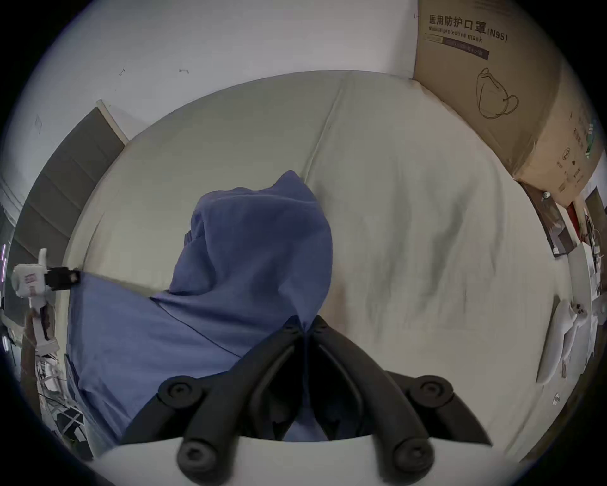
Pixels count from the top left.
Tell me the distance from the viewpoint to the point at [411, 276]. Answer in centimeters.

12.4 cm.

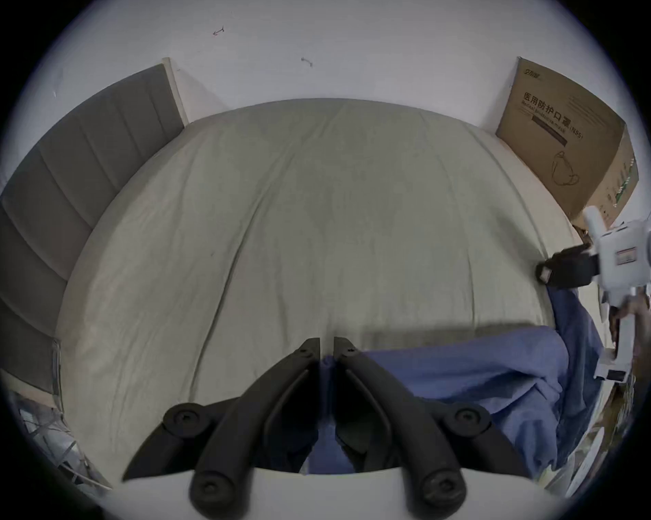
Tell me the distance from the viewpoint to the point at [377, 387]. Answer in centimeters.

6.3 cm.

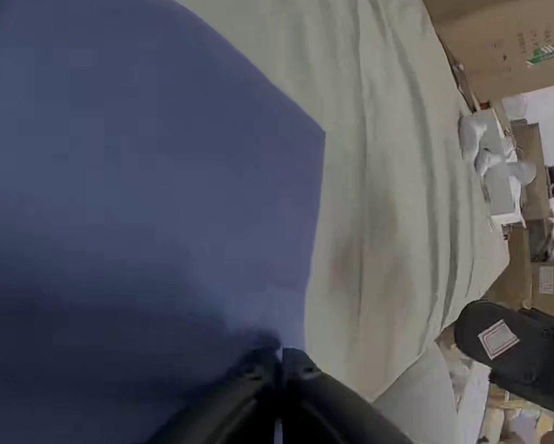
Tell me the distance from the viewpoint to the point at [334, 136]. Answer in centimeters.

18.5 cm.

